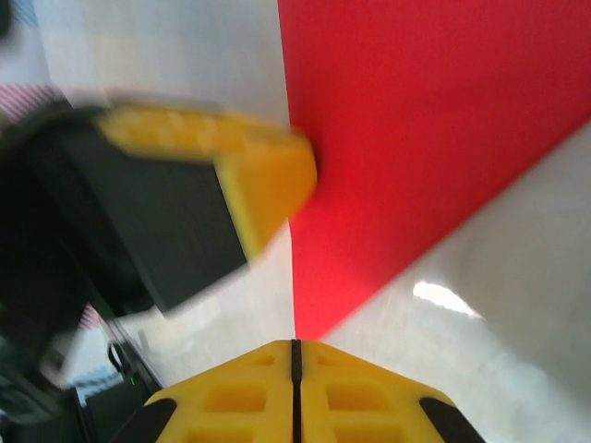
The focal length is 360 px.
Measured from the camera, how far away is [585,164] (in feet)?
0.225

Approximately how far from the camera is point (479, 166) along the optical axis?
0.084 metres

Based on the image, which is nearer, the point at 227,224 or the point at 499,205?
the point at 499,205

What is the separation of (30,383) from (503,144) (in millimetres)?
130

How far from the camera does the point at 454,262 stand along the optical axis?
0.094 m

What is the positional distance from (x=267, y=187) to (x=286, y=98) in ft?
0.139

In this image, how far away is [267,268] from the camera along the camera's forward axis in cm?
16.8

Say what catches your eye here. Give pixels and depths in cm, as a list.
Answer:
- paper (416, 120): 9.4 cm

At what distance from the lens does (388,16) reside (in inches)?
3.69

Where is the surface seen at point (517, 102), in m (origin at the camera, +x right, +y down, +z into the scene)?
(0.047, -0.025, 0.075)

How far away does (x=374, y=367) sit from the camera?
7.3 cm

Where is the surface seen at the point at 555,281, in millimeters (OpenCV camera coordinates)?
(57, 12, 77)

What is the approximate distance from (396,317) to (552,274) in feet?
0.155

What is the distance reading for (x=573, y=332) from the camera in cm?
7.6

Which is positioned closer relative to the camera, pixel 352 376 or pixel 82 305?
pixel 352 376

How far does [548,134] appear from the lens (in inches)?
2.84

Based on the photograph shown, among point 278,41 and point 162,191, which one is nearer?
point 162,191
